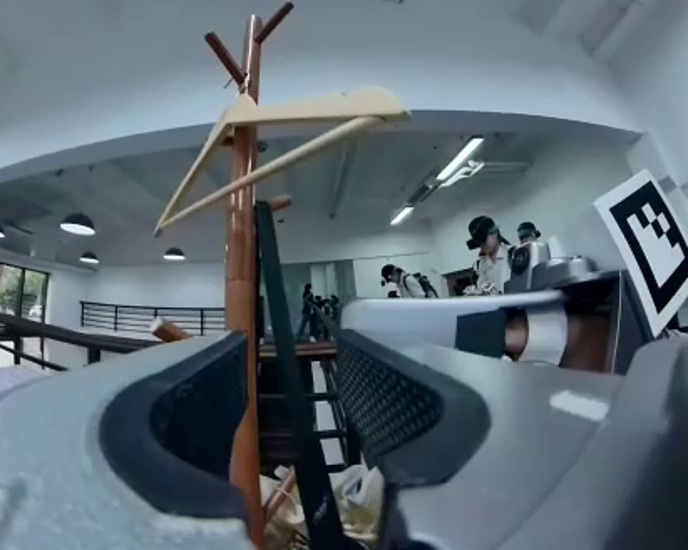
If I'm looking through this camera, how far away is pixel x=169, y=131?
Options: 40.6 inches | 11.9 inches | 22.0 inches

40.6 inches

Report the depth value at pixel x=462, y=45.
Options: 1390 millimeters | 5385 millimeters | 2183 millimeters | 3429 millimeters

1390 millimeters

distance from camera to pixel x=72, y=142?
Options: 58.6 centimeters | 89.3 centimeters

89.3 centimeters

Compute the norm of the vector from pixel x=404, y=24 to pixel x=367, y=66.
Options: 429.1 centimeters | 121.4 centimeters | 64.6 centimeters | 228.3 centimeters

64.6 centimeters

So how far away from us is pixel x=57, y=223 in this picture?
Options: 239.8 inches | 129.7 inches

129.7 inches

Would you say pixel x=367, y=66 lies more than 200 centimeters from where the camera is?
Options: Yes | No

No

